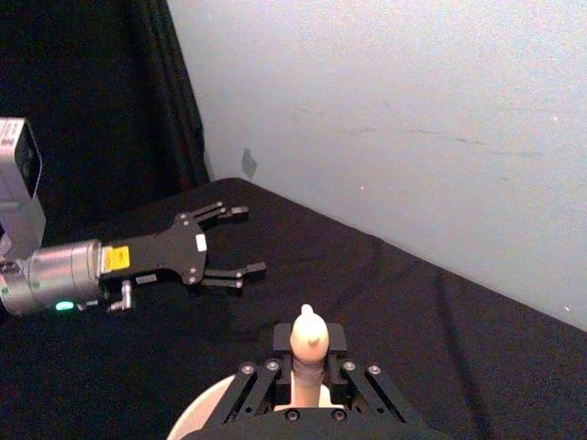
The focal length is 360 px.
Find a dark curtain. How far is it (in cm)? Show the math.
Location: (83, 102)
Edge pixels: (27, 117), (185, 70)
Size in pixels = sqrt((185 - 27)^2 + (117 - 70)^2) = 165 px
Real size ≈ 34.7 cm
Distance from the camera = focal length * real size / size in pixels = 360 * 34.7 / 165 = 75.7 cm
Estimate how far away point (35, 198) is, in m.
0.262
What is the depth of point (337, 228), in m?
0.597
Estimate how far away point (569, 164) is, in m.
0.327
